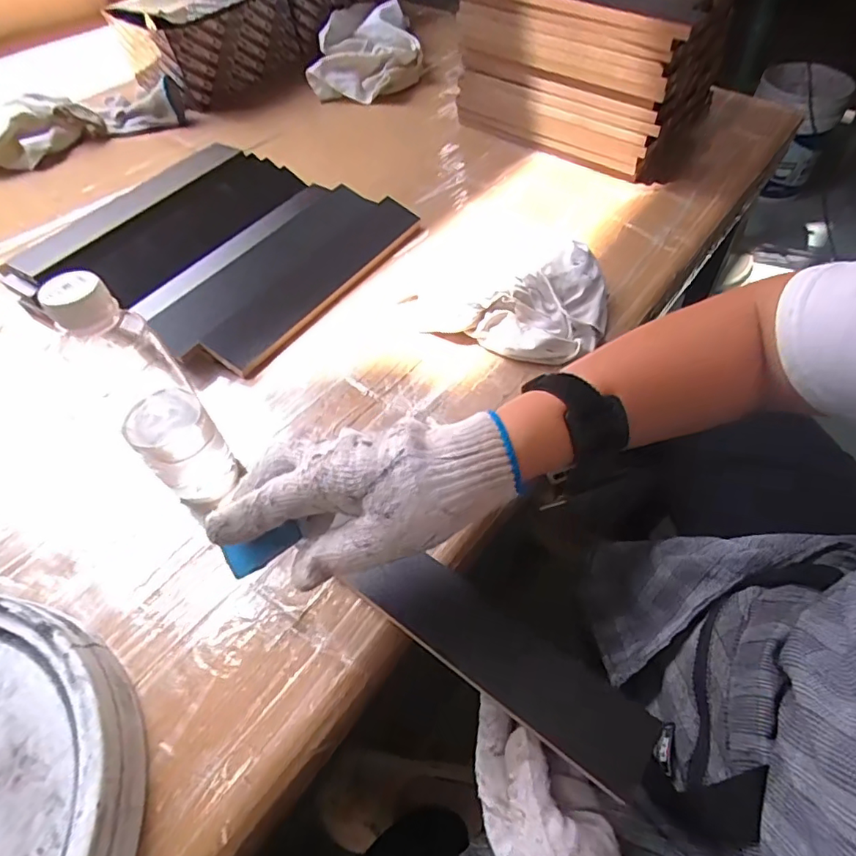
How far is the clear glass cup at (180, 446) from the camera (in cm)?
41.5
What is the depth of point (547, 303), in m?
0.496
